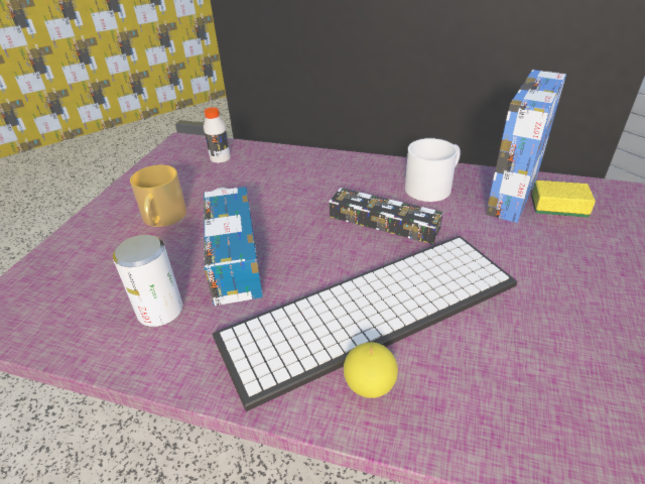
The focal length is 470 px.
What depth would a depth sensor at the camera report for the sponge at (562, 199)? The sponge at (562, 199) sits about 32.7 inches away.
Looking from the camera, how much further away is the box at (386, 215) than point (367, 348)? 9.8 inches more distance.
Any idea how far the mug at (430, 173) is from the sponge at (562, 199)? It comes to 9.2 inches.
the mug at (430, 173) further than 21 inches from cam yes
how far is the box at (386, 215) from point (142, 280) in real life Looks like 16.0 inches.
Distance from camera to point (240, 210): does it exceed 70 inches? no
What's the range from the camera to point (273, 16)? I'd say 49.1 inches.
